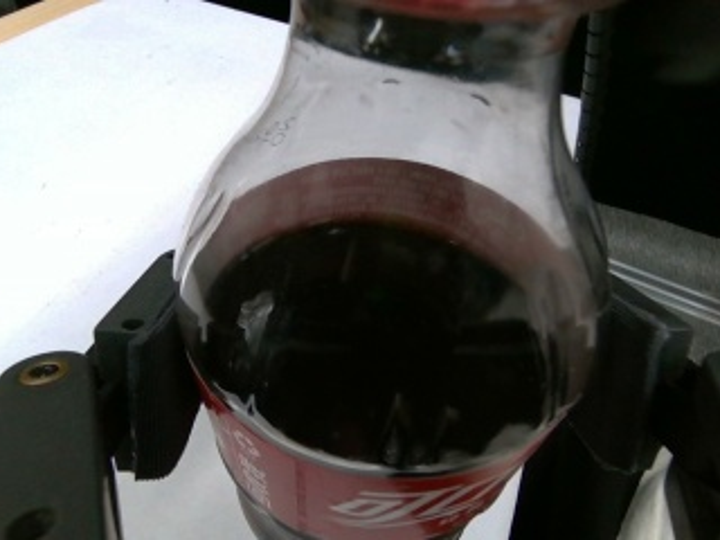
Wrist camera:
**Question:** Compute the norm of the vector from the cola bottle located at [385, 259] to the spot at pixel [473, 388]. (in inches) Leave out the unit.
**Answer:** 0.8

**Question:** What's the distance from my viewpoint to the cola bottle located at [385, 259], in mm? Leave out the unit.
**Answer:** 65

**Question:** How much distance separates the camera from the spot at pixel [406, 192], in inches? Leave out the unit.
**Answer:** 2.5

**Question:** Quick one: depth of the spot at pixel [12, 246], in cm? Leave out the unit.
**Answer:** 26.7

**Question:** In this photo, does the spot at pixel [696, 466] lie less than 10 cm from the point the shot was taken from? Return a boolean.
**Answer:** true

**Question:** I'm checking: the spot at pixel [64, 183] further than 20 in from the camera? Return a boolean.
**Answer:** false

